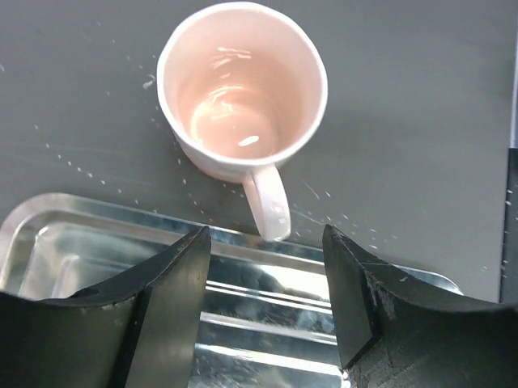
With y growing downward, would a filter keeping objects whose y is greater than the y of the handle keep the mug?
=> No.
After turning the picture upside down, would the mug end up nearer the bottom edge than the handle?
=> Yes.
